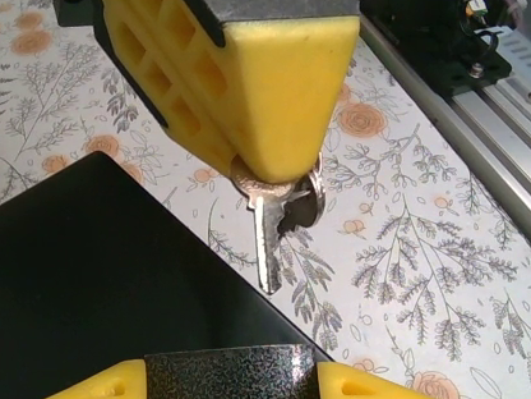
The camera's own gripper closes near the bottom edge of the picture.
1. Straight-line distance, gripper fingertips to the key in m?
I'd put it at 0.033 meters.
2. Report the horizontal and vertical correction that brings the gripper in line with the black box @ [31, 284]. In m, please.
0.050 meters left and 0.001 meters up.
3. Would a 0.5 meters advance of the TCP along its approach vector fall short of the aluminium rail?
no
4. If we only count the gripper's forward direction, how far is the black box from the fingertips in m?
Approx. 0.032 meters.
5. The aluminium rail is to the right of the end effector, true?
yes
